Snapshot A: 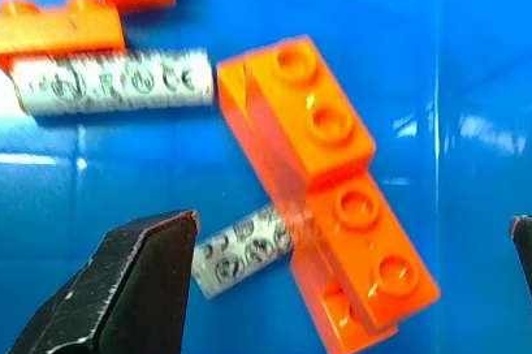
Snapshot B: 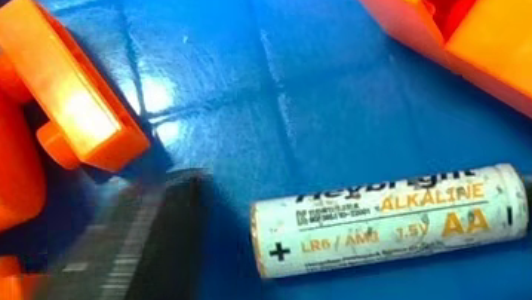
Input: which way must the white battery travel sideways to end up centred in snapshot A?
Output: Right
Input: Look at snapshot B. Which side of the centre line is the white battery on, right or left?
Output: Right
